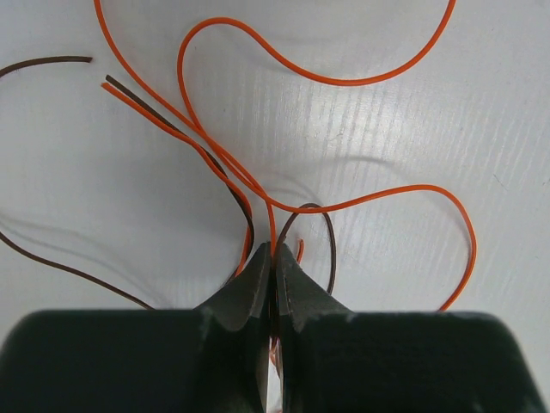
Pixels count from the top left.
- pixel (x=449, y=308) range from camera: 168 mm
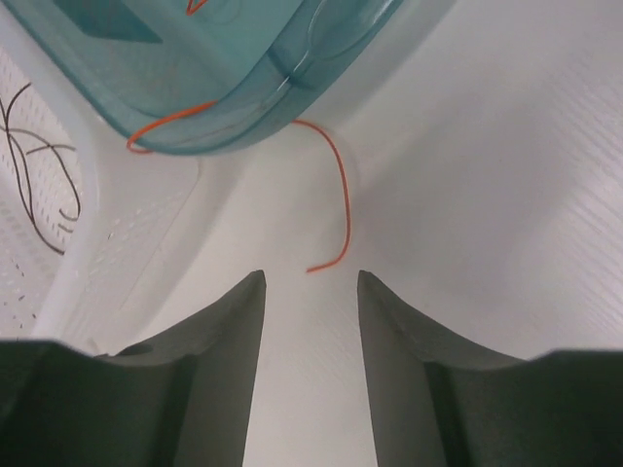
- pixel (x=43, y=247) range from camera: 369 mm
